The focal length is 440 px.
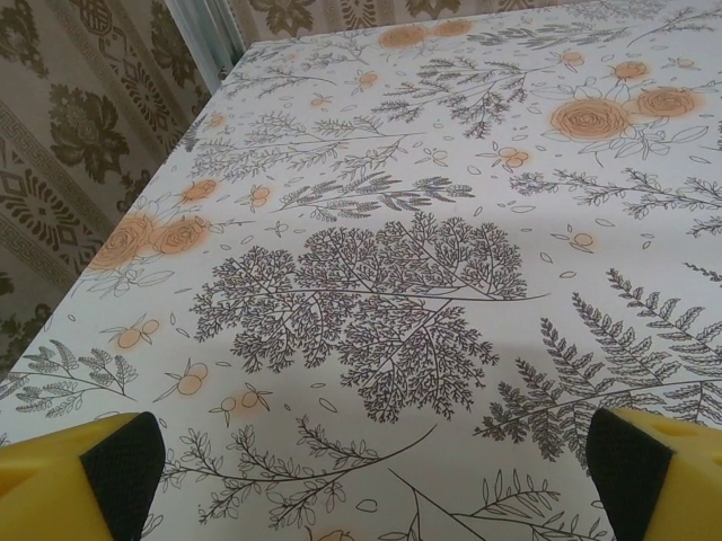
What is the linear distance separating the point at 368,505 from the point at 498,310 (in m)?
0.089

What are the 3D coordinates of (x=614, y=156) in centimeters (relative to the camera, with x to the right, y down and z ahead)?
(12.8, -5.9, 22.4)

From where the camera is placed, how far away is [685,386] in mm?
148

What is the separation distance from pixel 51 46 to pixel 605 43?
0.374m

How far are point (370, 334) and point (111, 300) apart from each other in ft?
0.473

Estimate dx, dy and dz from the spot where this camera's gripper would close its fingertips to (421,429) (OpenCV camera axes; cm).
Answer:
(1.8, 2.2, 6.3)

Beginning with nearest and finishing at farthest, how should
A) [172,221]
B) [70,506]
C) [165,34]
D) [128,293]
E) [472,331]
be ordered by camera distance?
[70,506] → [472,331] → [128,293] → [172,221] → [165,34]

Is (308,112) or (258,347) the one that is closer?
(258,347)

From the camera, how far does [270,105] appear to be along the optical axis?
1.080 ft

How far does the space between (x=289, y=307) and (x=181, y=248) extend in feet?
0.281

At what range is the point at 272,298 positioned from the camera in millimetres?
210

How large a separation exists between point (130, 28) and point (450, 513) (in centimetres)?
41.6

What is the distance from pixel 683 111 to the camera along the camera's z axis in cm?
23.5

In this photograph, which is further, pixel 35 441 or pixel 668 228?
pixel 668 228

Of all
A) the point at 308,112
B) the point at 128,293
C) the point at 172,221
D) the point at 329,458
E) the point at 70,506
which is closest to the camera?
the point at 70,506

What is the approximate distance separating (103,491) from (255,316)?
0.429ft

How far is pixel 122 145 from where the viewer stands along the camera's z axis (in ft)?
1.161

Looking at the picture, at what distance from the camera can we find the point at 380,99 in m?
0.302

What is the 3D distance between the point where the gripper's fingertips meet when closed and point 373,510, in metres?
0.067

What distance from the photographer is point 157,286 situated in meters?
0.231

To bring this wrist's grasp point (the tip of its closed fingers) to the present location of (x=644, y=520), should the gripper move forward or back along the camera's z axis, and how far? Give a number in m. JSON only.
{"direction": "back", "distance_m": 0.018}

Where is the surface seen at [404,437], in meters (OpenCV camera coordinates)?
(0.014, 0.059, 0.156)

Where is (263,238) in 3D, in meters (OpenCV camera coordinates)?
(-0.055, -0.018, 0.237)

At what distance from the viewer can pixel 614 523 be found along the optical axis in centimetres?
8.5

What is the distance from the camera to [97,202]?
33.3 centimetres

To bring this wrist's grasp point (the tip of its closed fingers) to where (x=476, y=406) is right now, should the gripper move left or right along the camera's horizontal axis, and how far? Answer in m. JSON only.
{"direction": "right", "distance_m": 0.038}

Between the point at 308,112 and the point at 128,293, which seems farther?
the point at 308,112
